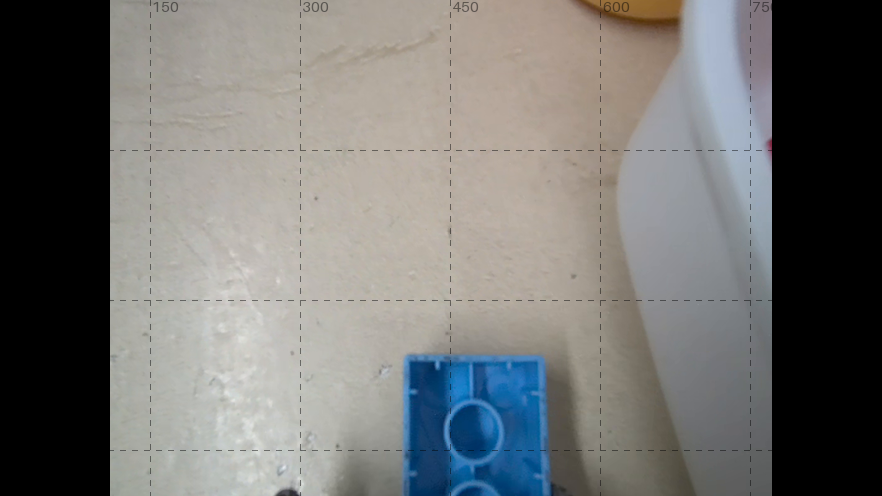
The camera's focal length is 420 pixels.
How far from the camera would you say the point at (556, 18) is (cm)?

approximately 14.6cm

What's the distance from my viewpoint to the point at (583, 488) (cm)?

approximately 10.7cm

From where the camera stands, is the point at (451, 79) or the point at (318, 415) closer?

the point at (318, 415)

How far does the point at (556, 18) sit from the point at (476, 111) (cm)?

approximately 4.1cm

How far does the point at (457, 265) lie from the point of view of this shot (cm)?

approximately 12.3cm

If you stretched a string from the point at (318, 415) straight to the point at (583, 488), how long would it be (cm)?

approximately 7.3cm

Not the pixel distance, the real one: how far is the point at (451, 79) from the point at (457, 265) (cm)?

approximately 5.8cm

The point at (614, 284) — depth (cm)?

approximately 12.2cm

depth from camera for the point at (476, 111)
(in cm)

approximately 13.7cm

